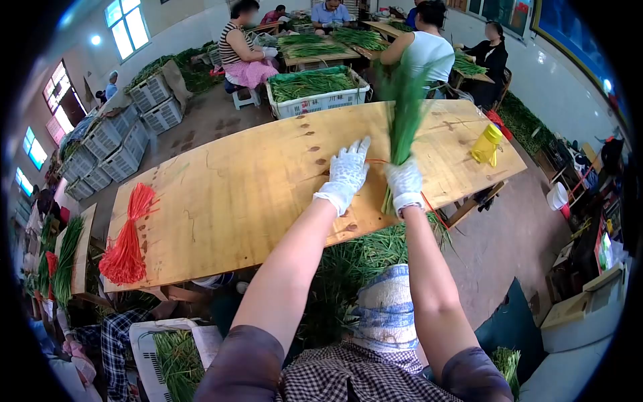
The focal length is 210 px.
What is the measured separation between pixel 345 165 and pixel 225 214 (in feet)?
1.021

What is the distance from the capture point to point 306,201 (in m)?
0.482

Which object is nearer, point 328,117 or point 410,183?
point 410,183

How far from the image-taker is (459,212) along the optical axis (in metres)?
0.940

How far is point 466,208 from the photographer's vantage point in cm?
90.1

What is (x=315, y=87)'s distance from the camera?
4.490ft

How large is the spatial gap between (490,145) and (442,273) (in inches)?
21.57

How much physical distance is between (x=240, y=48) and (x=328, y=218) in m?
1.750

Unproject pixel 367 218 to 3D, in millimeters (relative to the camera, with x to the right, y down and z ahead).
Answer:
(96, 28, 454)

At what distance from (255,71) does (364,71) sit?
3.018 ft

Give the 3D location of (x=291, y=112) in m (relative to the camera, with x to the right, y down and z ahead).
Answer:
(-0.220, -0.612, 1.250)

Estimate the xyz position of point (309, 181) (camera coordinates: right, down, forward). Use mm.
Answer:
(-37, -60, 510)

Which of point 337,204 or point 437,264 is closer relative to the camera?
point 437,264

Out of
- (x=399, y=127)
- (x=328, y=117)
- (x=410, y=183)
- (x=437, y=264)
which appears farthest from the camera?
(x=328, y=117)

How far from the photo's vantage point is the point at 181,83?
1.876 meters

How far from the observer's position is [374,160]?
1.778ft

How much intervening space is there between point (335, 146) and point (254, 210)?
0.925 feet

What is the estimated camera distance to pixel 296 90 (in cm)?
136.7

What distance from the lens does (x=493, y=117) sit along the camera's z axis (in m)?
1.360

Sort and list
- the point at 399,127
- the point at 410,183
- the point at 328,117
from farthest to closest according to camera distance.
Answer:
the point at 328,117 > the point at 399,127 > the point at 410,183

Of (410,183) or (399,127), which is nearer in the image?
(410,183)

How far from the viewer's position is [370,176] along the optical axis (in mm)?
514

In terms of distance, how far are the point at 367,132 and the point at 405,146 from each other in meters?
0.210
